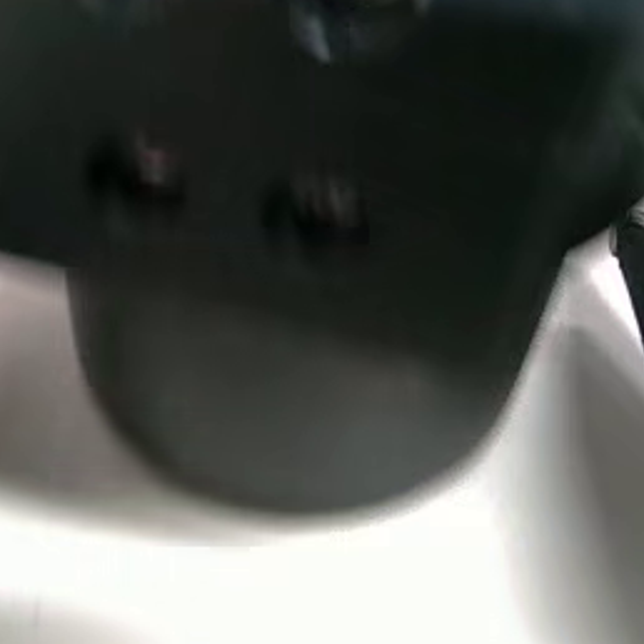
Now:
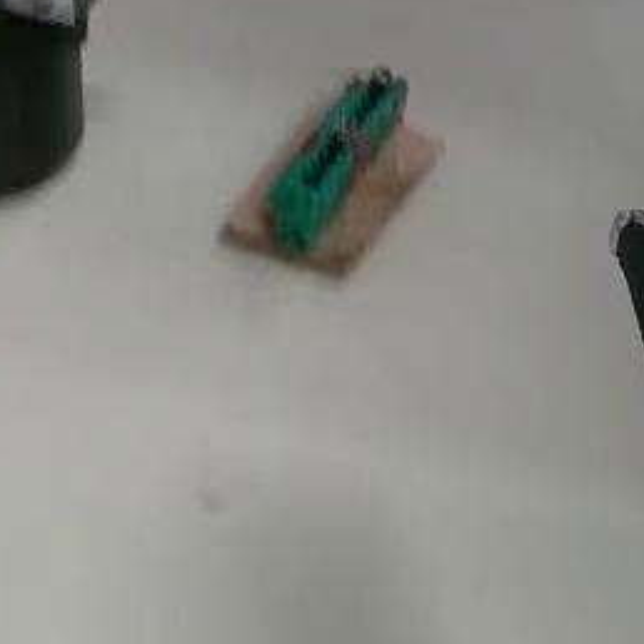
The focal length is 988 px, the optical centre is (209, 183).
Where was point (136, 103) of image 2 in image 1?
hidden
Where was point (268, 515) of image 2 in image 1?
out of view
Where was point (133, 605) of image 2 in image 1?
out of view
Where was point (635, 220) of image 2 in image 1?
on the gripper
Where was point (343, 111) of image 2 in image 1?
out of view
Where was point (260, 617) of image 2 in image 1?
out of view
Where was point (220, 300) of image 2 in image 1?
out of view
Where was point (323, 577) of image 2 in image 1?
out of view
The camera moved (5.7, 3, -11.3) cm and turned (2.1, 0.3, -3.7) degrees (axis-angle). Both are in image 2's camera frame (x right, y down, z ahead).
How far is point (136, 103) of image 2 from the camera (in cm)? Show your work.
Same point in image 1: hidden, so can't triangulate
Estimated depth ≈ 22.9 cm
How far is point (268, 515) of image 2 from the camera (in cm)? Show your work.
Same point in image 1: out of view, so can't triangulate
Estimated depth ≈ 15.5 cm
